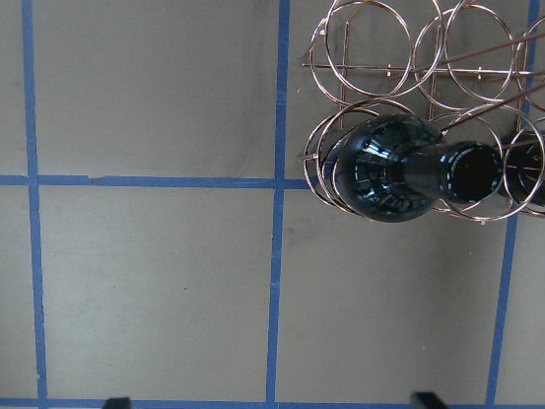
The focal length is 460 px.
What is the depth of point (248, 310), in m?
0.474
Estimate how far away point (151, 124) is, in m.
0.443
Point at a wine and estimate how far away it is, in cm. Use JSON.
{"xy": [396, 165], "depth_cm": 26.1}
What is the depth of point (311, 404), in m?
0.492
